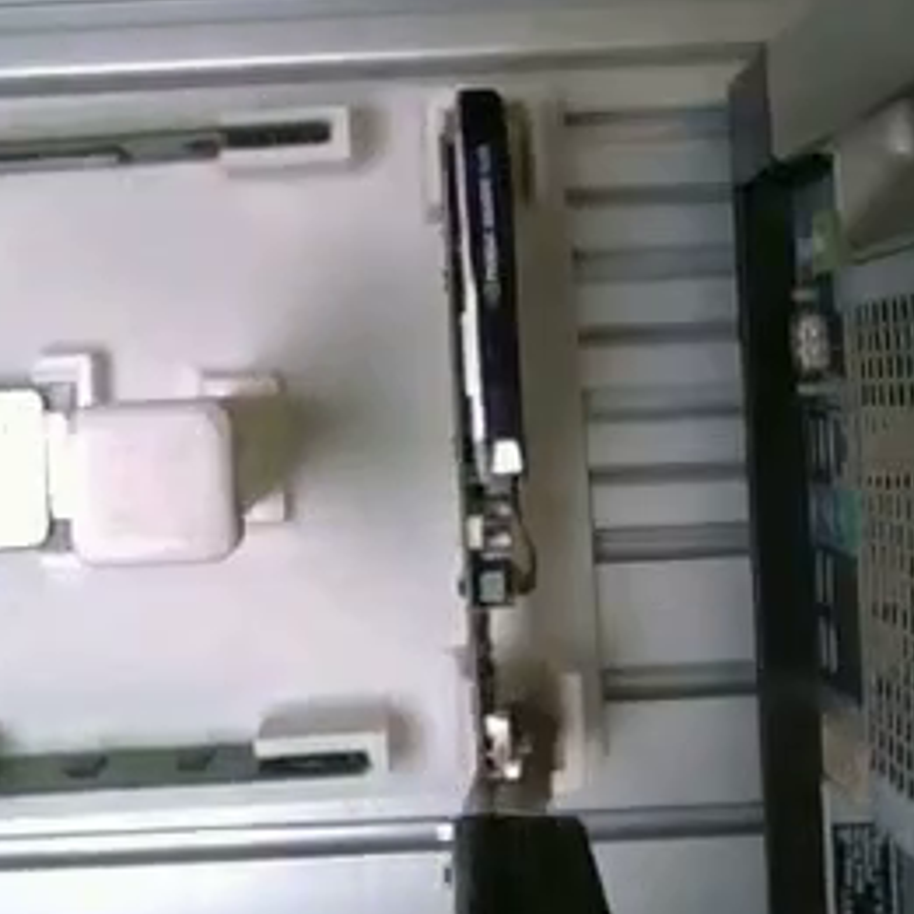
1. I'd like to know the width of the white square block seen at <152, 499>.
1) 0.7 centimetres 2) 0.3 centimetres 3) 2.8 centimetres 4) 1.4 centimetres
3
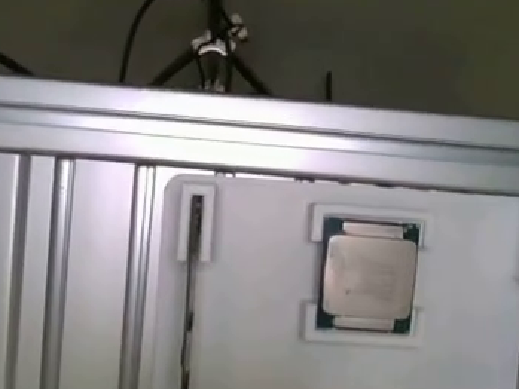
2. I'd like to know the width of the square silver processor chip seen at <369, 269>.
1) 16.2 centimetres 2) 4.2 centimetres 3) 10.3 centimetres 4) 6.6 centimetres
2
